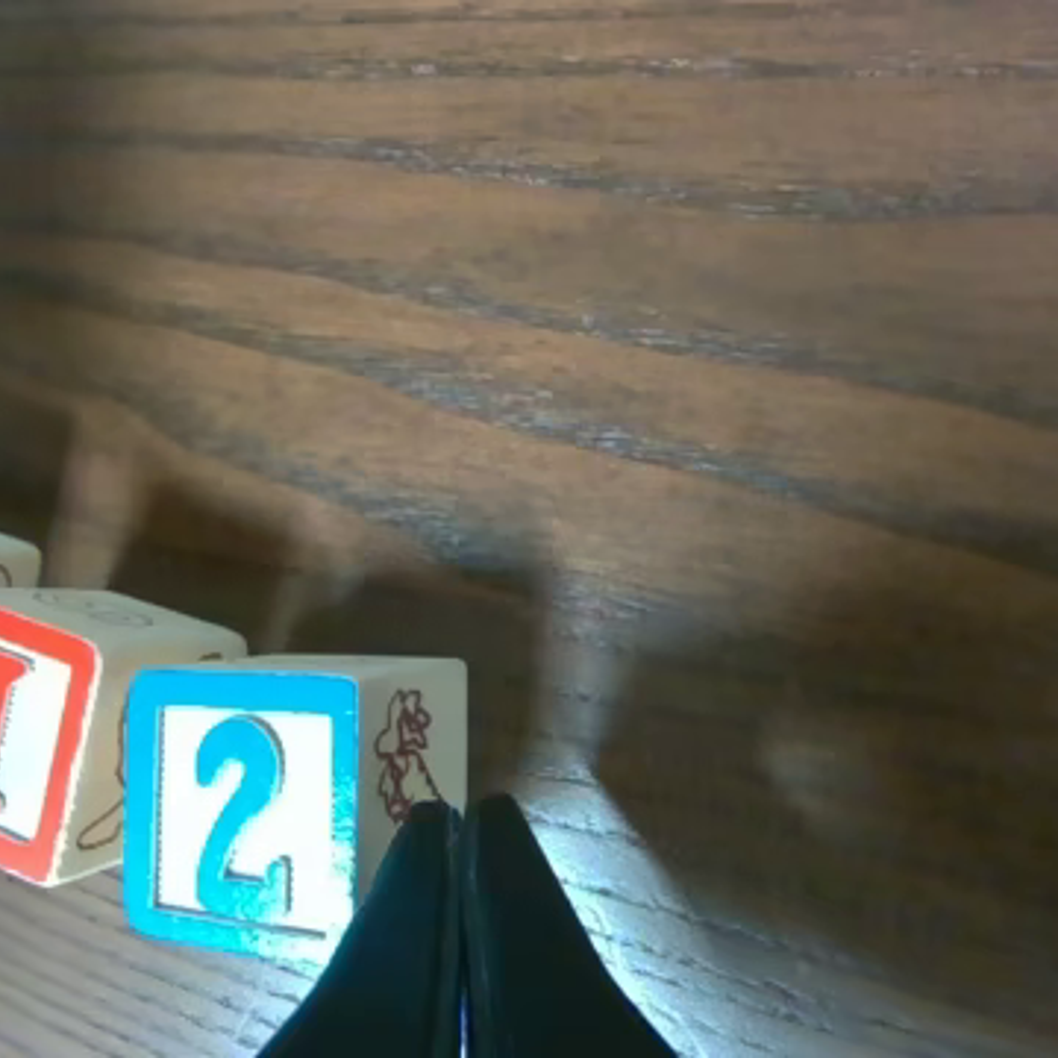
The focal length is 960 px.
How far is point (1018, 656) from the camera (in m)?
0.10
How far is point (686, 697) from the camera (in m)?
0.11
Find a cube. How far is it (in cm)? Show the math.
Location: (292, 747)
Edge pixels: (292, 956), (299, 657)
Size in the image = √((299 - 292)² + (956 - 657)²) = 299 px
Actual size ≈ 3.0 cm
Depth = focal length × actual size / size in the image = 960 × 3.0 / 299 = 9.6 cm
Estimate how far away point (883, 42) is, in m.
0.11
